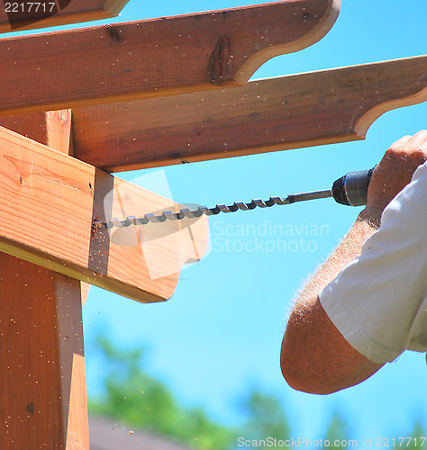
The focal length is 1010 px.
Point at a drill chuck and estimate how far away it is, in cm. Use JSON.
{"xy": [352, 188], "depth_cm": 135.7}
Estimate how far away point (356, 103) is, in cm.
150.5
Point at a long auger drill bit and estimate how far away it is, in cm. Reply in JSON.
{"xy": [340, 192], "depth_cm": 137.0}
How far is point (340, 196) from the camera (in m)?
1.374
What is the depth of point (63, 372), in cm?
152.4
